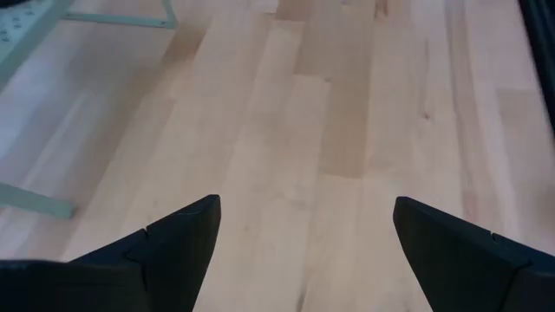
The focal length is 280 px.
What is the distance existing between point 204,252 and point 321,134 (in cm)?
23.8

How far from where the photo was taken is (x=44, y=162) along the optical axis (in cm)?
32.4

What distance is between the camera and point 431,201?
0.881ft

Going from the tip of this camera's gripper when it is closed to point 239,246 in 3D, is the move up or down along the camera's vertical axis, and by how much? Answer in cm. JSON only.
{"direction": "down", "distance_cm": 6.3}

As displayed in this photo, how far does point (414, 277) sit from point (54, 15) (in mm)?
372

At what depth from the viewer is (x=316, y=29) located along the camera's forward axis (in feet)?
1.270

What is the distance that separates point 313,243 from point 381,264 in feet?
0.204

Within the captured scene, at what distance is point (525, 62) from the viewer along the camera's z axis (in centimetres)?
33.5

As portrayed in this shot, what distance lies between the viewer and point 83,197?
0.299 meters

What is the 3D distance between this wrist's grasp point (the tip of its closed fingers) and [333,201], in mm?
173

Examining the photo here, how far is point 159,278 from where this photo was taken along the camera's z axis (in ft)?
0.214

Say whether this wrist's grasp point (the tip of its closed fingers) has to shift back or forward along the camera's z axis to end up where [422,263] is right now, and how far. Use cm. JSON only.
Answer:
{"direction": "back", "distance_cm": 2.2}

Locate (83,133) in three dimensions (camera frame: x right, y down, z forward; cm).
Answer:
(-23.9, -3.0, 33.8)

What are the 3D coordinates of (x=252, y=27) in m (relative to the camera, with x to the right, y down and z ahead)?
(-0.039, -0.188, 0.400)

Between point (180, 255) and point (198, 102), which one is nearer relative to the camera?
point (180, 255)

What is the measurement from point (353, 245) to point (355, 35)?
0.908ft

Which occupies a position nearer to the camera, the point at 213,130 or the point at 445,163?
the point at 445,163

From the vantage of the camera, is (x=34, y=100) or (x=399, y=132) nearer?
(x=399, y=132)

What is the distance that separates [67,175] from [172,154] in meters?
0.121

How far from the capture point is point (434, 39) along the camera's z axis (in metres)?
0.363

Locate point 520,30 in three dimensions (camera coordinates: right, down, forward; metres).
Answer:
(0.310, -0.165, 0.358)

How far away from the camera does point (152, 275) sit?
0.204 feet

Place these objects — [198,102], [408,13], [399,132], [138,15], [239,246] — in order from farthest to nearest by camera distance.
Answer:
[138,15]
[408,13]
[198,102]
[399,132]
[239,246]

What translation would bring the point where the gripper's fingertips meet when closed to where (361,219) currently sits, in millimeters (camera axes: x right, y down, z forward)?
(67, 39, 156)

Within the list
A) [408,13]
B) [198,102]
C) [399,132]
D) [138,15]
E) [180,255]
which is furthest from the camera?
[138,15]

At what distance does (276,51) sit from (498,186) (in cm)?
29.5

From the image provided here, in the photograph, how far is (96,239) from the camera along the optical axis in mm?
277
